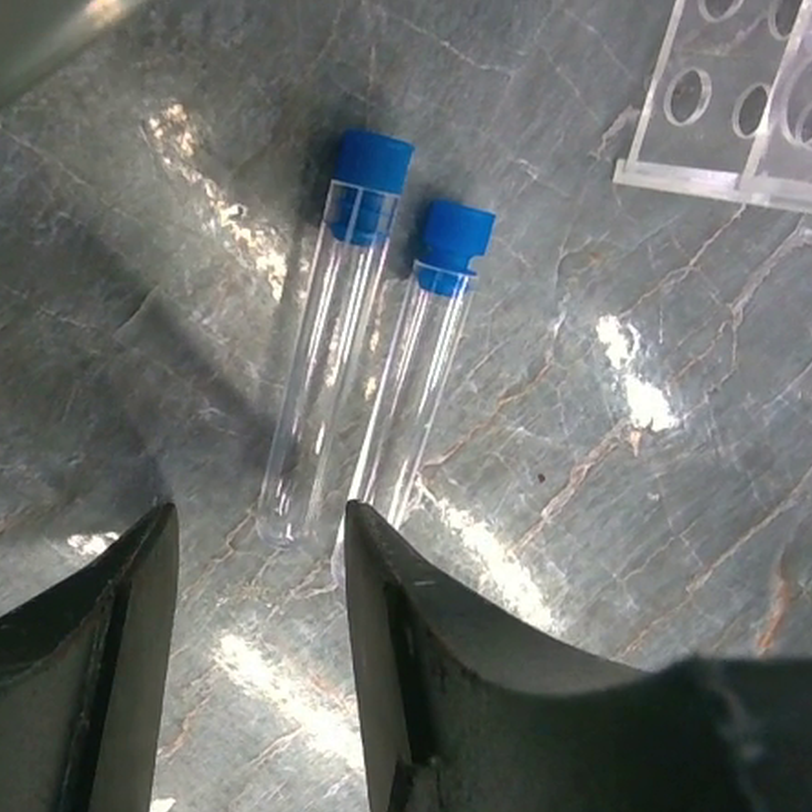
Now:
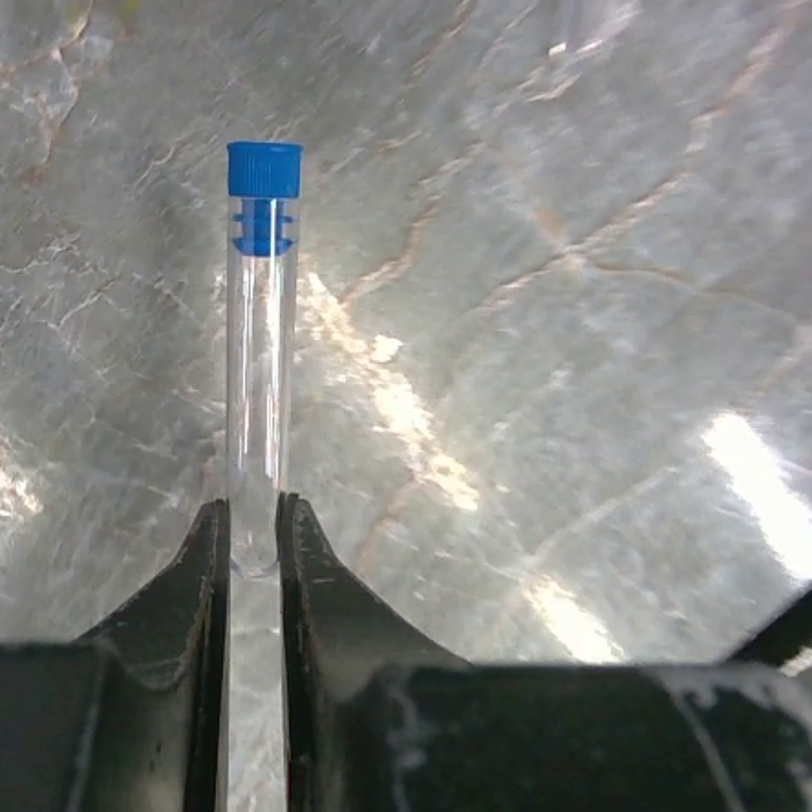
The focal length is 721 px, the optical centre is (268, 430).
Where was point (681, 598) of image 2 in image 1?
out of view
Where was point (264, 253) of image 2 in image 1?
moved
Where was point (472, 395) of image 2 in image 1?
out of view
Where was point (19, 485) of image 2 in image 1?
out of view
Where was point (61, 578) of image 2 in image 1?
out of view
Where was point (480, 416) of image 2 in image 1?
out of view
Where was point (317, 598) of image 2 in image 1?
on the gripper
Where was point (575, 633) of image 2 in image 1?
out of view
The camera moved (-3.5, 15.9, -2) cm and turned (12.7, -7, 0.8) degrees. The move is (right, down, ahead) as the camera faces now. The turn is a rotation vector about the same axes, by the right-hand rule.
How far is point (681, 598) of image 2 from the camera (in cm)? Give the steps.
Same point in image 1: out of view, so can't triangulate
Estimated depth ≈ 21.7 cm
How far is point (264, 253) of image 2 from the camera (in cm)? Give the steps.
Same point in image 1: it moved, so can't triangulate
Estimated depth ≈ 12.8 cm
